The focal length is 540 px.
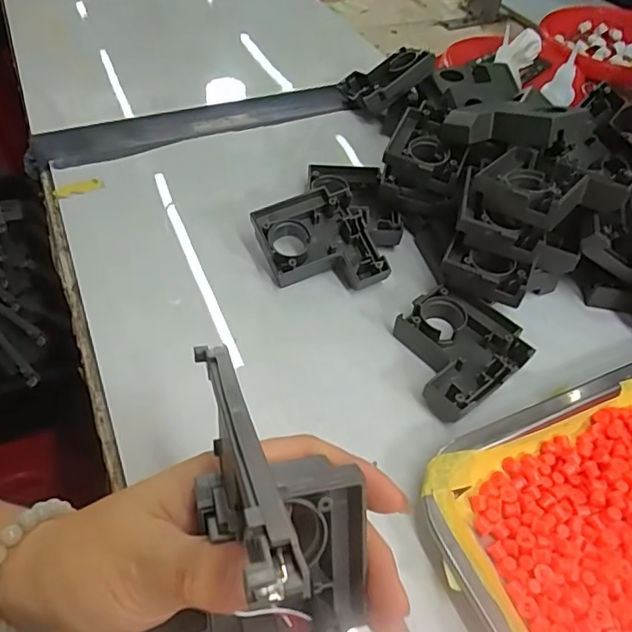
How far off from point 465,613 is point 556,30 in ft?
2.38

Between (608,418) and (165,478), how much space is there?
0.855ft

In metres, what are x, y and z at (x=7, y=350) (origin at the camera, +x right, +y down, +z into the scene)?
(-0.302, 0.033, 0.530)

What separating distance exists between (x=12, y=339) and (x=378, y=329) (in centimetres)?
38.6

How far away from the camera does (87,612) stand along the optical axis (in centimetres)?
17.9

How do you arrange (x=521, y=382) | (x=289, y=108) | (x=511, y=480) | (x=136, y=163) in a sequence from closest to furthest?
(x=511, y=480) → (x=521, y=382) → (x=136, y=163) → (x=289, y=108)

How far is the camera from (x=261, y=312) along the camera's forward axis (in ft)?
1.24

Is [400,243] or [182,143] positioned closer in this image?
[400,243]

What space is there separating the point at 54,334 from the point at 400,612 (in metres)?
0.47

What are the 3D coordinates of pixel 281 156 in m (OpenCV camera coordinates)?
(-0.032, -0.150, 0.506)

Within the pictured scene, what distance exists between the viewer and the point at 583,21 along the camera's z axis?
708mm

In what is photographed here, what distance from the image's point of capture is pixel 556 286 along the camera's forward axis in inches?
15.96

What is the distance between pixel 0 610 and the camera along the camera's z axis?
0.674 feet

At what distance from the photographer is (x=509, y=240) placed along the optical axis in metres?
0.35

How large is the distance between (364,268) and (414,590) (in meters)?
0.21

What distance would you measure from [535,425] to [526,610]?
98 mm

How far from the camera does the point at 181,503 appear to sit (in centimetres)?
18.9

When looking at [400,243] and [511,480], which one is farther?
[400,243]

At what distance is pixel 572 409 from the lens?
12.70 inches

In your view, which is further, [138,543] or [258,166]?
[258,166]

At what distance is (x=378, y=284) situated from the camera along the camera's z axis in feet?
1.30

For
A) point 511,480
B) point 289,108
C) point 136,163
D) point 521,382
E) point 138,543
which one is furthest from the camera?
point 289,108

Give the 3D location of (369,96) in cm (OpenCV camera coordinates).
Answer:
(5.1, -21.3, 52.1)
